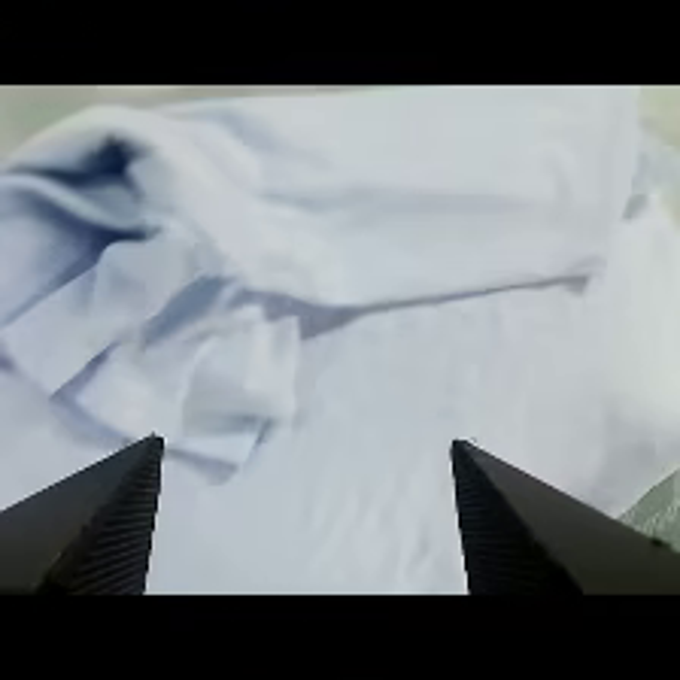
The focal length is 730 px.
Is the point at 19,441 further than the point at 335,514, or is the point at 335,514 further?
the point at 335,514

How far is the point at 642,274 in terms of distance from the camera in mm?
533

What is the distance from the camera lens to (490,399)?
453 mm

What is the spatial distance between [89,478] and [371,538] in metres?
0.328

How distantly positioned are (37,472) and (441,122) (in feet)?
0.956

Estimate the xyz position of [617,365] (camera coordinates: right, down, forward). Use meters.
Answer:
(0.211, 0.010, 0.512)

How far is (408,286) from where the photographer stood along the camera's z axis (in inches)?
16.31

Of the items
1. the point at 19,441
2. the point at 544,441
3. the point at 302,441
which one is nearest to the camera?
the point at 19,441

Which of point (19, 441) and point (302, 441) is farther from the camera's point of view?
point (302, 441)

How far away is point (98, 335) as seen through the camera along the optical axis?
0.319 meters

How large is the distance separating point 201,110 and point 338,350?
0.139m

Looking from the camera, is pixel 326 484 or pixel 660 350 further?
pixel 660 350

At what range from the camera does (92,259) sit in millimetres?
318

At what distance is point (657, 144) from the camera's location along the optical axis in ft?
1.764

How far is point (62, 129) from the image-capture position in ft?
1.029

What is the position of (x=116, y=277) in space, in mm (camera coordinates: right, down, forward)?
(-89, -33, 323)

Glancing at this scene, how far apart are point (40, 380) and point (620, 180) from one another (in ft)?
1.359

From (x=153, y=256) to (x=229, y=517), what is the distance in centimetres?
13.2

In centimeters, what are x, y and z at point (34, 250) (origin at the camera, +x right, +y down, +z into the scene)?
(-11.7, -4.2, 30.4)

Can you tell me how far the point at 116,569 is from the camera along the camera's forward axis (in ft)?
0.313

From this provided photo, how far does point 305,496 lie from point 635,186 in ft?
1.111

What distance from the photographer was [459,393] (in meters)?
0.439

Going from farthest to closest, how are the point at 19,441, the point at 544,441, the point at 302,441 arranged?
the point at 544,441
the point at 302,441
the point at 19,441
